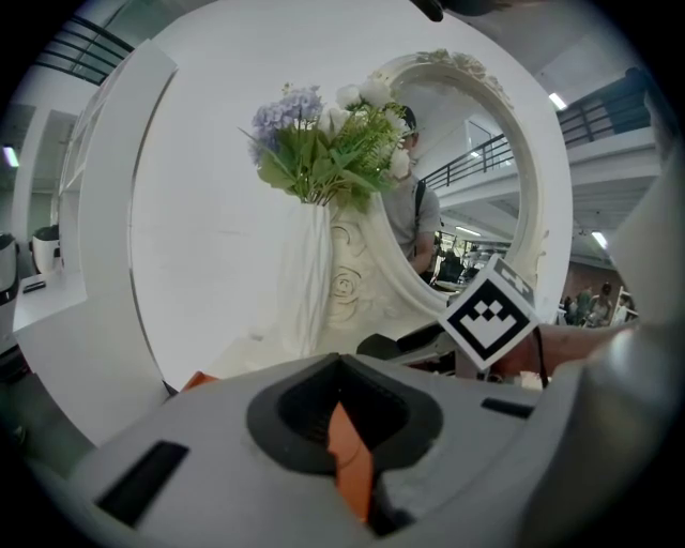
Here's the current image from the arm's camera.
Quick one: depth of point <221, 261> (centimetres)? 37.1 centimetres
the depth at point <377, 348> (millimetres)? 234 millimetres
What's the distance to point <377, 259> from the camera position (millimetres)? 271 millimetres
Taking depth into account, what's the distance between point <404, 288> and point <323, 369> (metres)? 0.232 metres
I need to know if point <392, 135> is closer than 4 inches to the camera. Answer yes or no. no
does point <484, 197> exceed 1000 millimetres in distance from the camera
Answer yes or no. yes
